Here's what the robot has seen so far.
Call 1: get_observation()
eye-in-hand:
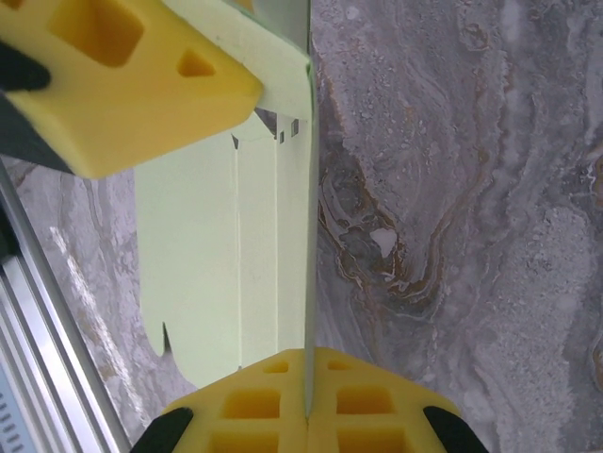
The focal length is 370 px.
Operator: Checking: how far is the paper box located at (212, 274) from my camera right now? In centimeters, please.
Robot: 26.1 centimeters.
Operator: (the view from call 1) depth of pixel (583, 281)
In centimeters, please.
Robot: 24.4 centimeters.
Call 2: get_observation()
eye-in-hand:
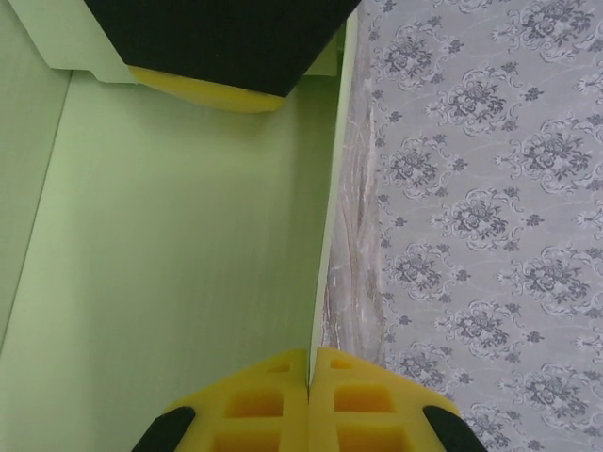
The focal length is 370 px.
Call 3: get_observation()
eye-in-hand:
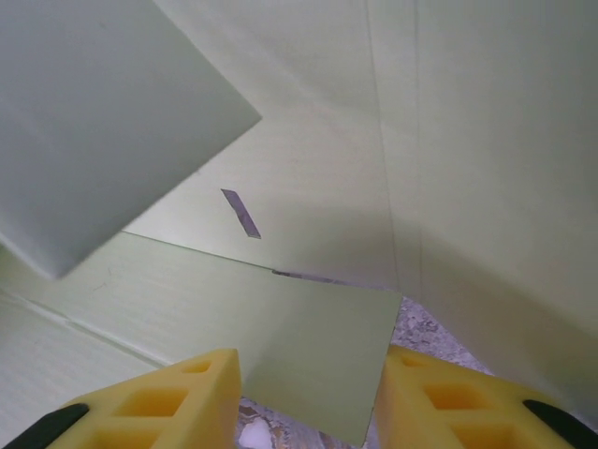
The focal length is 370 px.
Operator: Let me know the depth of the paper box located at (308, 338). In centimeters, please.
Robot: 10.4 centimeters.
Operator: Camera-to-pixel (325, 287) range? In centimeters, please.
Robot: 11.4 centimeters.
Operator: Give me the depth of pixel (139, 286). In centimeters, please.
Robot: 14.4 centimeters.
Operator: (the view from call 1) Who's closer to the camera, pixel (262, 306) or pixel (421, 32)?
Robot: Pixel (262, 306).
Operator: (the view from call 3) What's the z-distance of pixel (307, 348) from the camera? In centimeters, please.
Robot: 10.2 centimeters.
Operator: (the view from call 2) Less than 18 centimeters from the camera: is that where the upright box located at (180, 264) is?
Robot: Yes.
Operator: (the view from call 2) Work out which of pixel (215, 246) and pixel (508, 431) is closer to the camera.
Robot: Pixel (215, 246).
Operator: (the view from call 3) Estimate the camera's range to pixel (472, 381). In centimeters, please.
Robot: 7.0 centimeters.
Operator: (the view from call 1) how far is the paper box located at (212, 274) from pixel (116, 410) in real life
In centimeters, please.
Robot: 19.1 centimeters.
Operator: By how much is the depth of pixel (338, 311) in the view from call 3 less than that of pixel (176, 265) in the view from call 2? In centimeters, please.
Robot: 2.5 centimeters.
